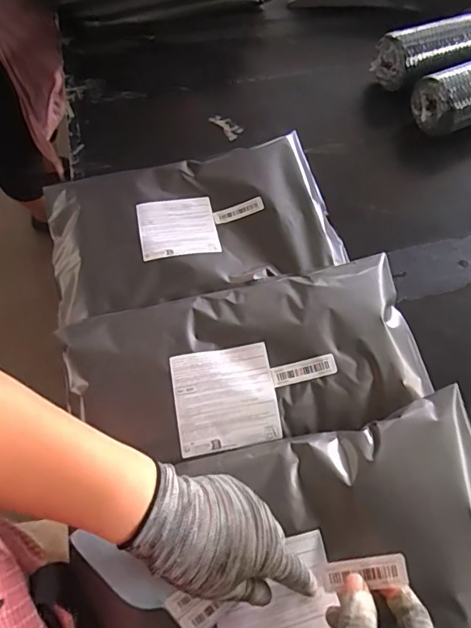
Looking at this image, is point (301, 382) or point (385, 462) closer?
point (385, 462)

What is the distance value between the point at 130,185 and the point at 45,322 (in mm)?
1791

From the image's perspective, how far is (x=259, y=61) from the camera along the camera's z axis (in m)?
1.03

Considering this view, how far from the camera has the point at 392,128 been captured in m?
0.86

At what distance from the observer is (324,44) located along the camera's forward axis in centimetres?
100.4

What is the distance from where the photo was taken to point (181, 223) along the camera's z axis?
66.9 cm

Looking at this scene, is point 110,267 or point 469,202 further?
point 469,202

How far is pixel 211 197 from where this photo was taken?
69.5cm

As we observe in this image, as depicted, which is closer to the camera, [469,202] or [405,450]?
[405,450]

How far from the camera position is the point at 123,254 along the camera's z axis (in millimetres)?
697

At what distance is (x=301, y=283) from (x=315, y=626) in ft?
1.06

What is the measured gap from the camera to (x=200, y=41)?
1010 millimetres

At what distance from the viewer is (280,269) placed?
63.6 centimetres

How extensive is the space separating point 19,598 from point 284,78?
87.4 centimetres

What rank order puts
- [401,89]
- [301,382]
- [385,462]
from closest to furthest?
[385,462]
[301,382]
[401,89]

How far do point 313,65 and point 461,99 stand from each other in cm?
31.2

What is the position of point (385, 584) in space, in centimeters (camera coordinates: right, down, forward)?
(11.1, 19.7, 37.7)

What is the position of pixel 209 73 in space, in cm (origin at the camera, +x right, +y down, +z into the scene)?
(-5.7, -52.3, 103.3)

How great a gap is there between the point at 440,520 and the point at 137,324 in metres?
0.34

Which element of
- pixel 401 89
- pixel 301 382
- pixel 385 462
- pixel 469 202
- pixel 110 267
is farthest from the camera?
pixel 401 89

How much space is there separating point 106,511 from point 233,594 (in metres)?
0.12

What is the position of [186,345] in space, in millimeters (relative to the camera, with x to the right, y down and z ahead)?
(-50, 31, 525)

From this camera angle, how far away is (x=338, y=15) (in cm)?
102.3
